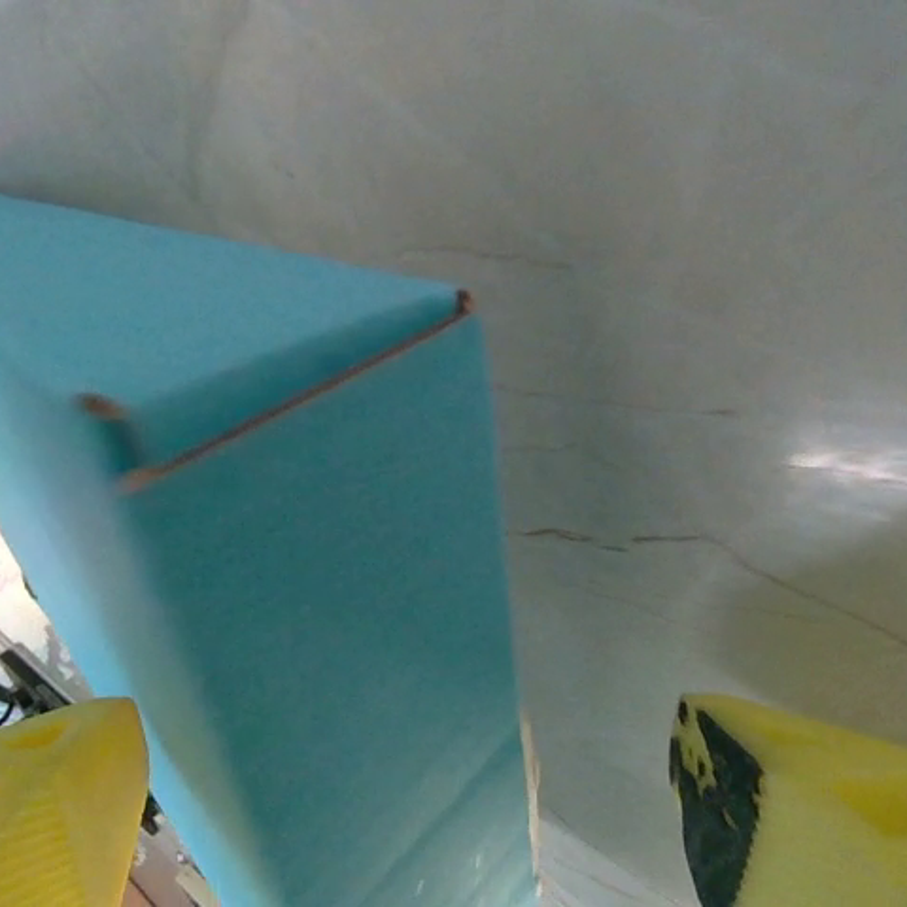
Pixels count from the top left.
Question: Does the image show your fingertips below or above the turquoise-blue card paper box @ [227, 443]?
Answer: below

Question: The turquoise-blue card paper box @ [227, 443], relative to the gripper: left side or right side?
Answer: left

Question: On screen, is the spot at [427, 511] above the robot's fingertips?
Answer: yes

